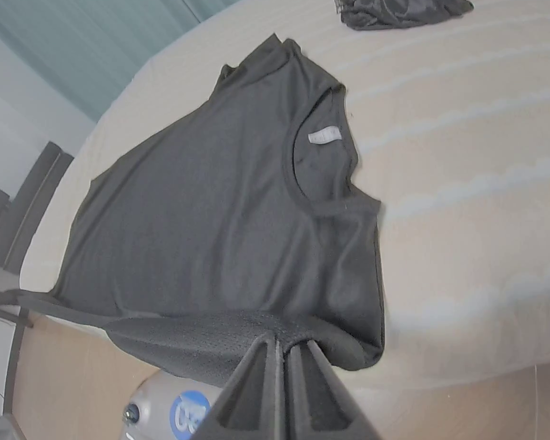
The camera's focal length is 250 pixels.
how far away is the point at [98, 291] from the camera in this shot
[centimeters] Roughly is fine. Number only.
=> 31
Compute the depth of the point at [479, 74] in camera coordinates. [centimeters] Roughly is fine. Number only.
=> 19
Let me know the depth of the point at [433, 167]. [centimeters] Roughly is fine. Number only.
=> 17
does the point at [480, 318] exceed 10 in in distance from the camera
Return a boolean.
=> false
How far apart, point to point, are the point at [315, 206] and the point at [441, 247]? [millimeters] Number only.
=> 101
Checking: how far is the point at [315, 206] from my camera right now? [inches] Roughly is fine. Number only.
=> 8
